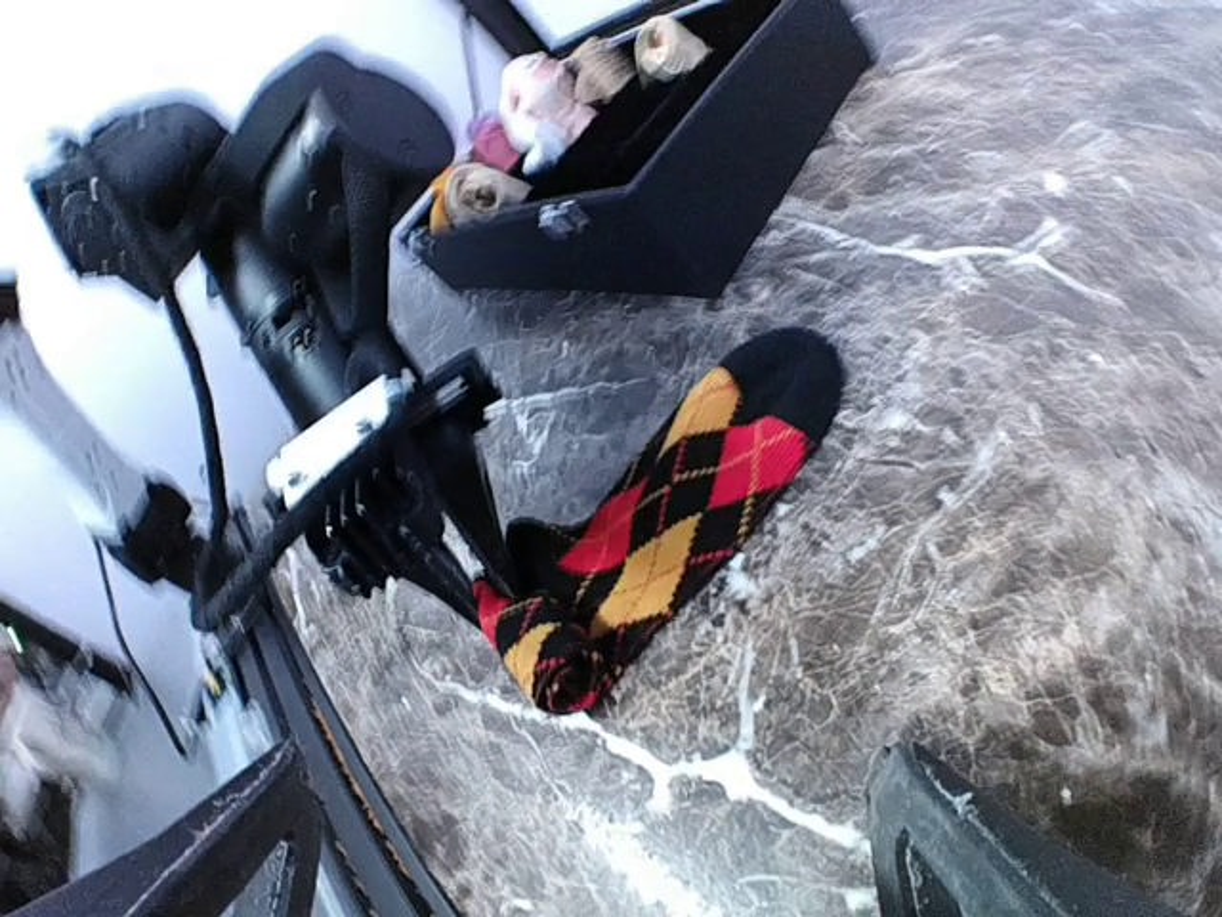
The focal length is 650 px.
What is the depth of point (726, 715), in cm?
19.7
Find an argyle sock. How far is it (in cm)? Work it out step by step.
Position in the image: (604, 581)
Endpoints: (506, 666), (812, 335)
Size in pixels = sqrt((812 - 506)^2 + (666 - 335)^2) = 451 px
True size ≈ 17.8 cm
Distance from the camera = focal length * true size / size in pixels = 650 * 17.8 / 451 = 25.7 cm
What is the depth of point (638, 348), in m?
0.344
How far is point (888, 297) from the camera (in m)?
0.248
